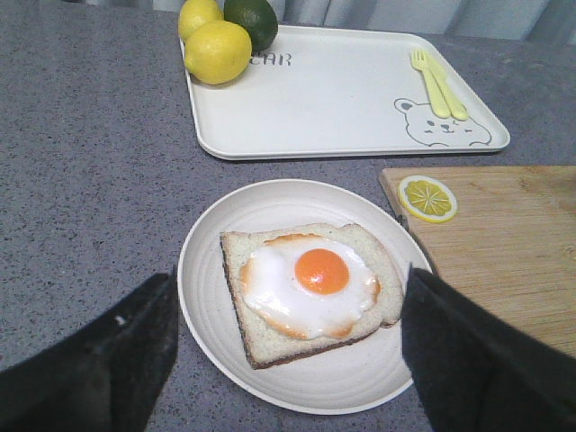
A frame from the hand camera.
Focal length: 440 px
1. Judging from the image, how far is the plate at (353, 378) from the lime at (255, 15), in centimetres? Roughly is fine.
42 centimetres
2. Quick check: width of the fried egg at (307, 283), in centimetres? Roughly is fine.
9 centimetres
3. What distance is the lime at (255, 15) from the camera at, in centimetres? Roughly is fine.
53 centimetres
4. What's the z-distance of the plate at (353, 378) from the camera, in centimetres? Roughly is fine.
31 centimetres
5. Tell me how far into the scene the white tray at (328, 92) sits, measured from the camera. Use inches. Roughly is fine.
22 inches
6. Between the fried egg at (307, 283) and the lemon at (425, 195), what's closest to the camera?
the fried egg
